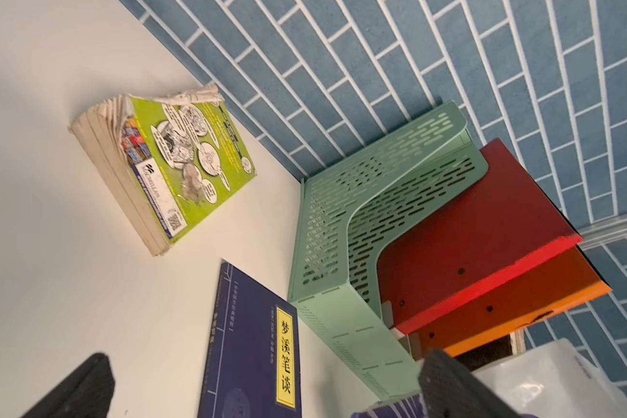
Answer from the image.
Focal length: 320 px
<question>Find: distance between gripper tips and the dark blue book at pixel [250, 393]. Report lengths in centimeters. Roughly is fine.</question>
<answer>25 centimeters</answer>
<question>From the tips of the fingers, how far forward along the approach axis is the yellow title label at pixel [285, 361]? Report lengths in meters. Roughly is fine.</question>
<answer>0.17 meters</answer>
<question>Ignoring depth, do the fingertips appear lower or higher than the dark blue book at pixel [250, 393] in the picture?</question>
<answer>Higher</answer>
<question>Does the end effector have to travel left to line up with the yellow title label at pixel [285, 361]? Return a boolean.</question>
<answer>False</answer>
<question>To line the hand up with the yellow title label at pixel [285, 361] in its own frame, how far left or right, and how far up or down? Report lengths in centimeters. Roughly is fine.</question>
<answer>2 centimeters to the right; 25 centimeters down</answer>
